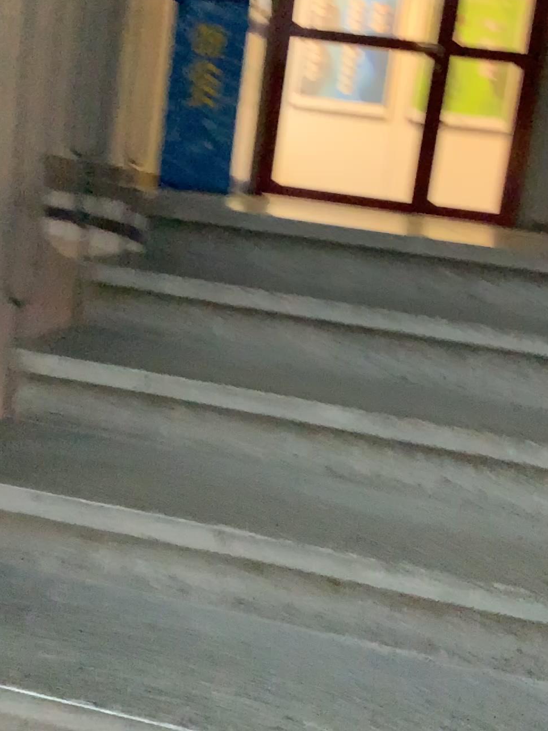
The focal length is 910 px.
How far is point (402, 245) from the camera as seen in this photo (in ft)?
7.91

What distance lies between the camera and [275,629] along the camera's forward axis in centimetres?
154

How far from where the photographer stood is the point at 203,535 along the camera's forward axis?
153 centimetres

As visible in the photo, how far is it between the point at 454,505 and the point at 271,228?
1.01m

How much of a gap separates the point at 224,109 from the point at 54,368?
8.12 ft

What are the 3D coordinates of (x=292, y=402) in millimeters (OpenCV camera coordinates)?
(37, 74, 1824)

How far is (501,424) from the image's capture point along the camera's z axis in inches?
72.9

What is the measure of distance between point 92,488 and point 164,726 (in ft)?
1.68

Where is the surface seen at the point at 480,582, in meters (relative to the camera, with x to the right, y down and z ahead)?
(0.33, 0.35, 1.51)

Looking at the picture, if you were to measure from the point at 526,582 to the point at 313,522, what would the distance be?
36cm

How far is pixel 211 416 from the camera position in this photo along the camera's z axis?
6.15 feet

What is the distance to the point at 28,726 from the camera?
1347mm

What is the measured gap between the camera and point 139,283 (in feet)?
7.08

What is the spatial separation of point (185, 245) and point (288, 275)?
0.98 feet

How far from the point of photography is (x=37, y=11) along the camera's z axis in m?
2.82

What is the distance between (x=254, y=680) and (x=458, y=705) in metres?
0.31

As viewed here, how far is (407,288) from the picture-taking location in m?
2.22

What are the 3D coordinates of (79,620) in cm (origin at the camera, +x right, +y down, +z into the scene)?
(-31, 41, 149)
